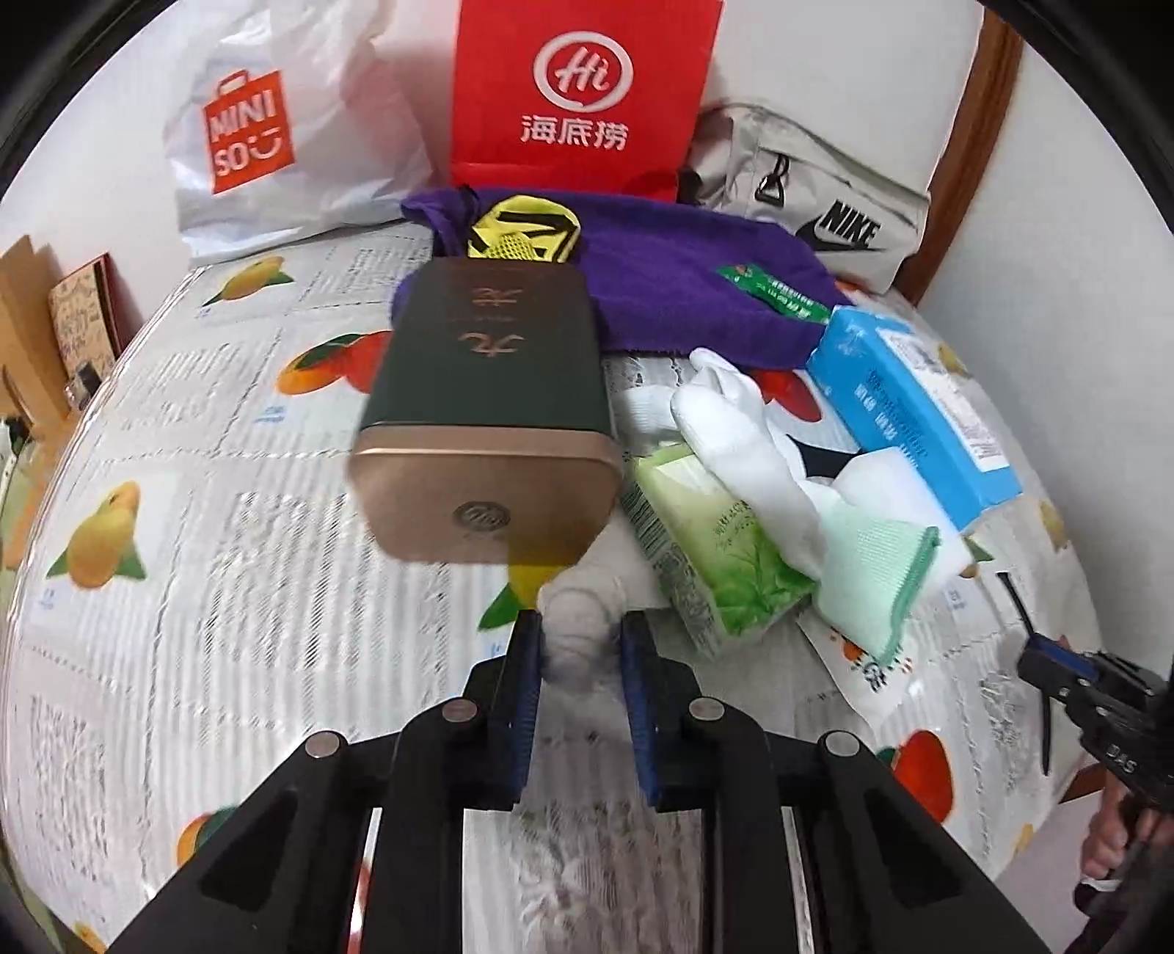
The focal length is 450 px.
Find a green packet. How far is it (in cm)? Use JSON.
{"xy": [723, 574], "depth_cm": 14.0}
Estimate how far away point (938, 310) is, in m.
0.529
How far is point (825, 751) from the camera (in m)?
0.061
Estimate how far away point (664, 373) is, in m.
0.246
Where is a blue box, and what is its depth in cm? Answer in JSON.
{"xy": [878, 372], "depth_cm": 21.6}
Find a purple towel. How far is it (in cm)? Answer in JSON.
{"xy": [646, 256], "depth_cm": 33.1}
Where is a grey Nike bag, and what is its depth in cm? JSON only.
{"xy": [760, 166], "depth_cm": 34.5}
